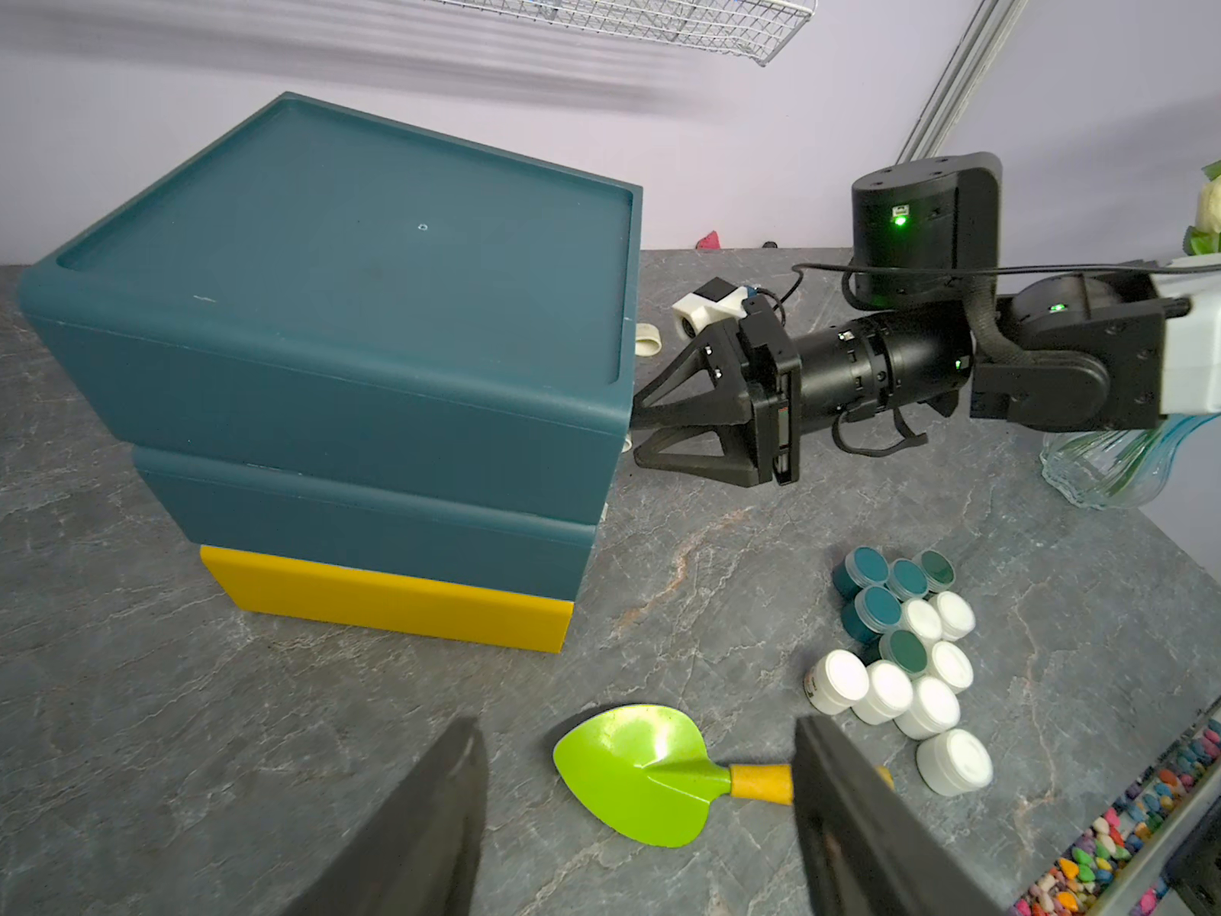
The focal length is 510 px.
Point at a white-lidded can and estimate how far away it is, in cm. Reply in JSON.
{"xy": [884, 704], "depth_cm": 35.9}
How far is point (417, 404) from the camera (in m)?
0.190
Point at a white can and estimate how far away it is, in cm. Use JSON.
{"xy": [955, 765], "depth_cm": 34.2}
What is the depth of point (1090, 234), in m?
0.652
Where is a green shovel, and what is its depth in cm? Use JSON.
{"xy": [635, 765], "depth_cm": 31.9}
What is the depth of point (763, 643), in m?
0.394
